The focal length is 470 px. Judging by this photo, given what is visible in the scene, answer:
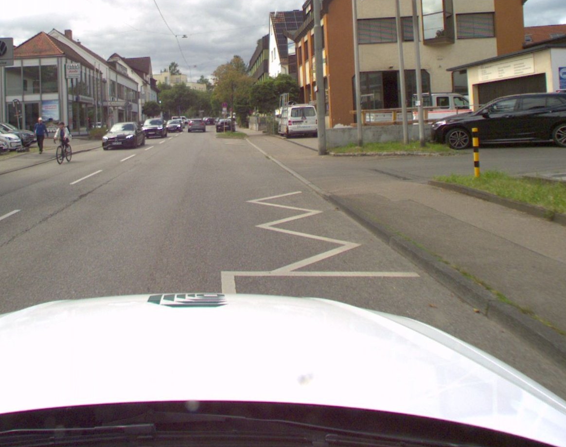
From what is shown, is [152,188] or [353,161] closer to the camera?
[152,188]

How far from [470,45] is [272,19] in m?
24.7

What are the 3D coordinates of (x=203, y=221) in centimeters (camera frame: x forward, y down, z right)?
(695, -1, -119)

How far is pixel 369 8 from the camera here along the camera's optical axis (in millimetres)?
27146

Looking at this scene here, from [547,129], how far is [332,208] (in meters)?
9.65

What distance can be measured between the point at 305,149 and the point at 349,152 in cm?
347

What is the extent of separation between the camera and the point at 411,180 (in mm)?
10223

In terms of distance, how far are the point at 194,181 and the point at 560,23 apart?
8328 centimetres

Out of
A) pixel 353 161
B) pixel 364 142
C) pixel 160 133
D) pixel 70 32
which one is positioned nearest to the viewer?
pixel 353 161

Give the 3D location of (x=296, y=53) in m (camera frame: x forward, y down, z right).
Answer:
(36.71, -13.19, 1.11)

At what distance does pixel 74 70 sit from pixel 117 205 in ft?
102

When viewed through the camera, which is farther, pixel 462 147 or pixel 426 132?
pixel 426 132

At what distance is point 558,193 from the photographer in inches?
285

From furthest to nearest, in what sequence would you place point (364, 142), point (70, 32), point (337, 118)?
point (70, 32)
point (337, 118)
point (364, 142)

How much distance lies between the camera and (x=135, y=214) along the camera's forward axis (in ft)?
24.1

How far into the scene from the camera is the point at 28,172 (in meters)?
13.7

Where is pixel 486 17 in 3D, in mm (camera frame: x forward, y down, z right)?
(28378, -11726, 11480)

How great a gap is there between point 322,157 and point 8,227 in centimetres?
1152

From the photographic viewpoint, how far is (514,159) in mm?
13004

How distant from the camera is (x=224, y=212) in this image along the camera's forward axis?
7574 millimetres

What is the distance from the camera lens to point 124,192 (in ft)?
30.6

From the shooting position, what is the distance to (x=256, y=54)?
220ft

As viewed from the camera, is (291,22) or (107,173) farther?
(291,22)
